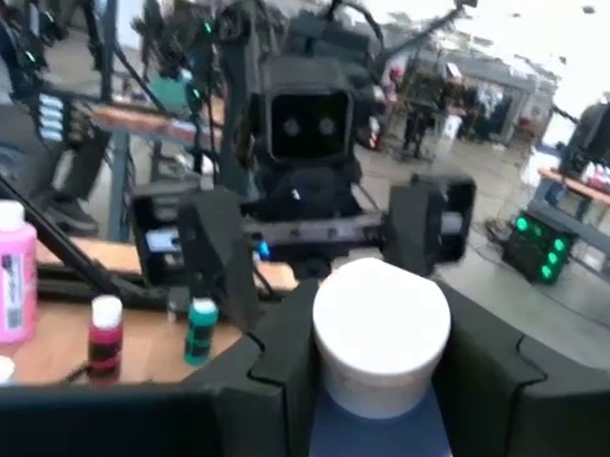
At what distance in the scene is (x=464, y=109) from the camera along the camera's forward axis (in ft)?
17.78

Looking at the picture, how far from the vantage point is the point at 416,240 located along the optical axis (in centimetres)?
19.3

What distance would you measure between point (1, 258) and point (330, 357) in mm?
510

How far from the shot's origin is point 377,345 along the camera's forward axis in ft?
0.24

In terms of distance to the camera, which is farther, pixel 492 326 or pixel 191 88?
pixel 191 88

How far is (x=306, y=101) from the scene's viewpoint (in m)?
0.21

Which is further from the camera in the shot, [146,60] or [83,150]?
[83,150]

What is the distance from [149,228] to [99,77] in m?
2.07

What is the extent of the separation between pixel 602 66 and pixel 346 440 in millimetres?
5490

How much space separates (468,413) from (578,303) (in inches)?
144.98

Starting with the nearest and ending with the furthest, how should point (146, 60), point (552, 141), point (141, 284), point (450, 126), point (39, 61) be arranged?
point (141, 284) < point (39, 61) < point (146, 60) < point (552, 141) < point (450, 126)

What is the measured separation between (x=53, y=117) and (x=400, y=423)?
6.648 ft

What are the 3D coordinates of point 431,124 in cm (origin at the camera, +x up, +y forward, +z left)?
(142.6, 566.4, -175.2)

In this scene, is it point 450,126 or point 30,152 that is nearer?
point 30,152

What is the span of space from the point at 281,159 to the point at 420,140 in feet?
19.32

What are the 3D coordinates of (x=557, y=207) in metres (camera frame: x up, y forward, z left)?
(0.187, 3.617, -2.278)

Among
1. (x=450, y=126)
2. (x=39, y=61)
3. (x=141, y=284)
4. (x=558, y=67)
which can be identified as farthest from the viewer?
(x=450, y=126)

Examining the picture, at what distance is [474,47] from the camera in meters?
5.12

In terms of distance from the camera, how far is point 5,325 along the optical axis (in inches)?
19.62

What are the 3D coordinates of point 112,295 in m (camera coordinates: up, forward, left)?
(-0.092, 0.597, 0.263)

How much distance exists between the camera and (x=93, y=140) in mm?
2215

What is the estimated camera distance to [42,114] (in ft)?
5.76

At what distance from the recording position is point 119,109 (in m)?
1.77
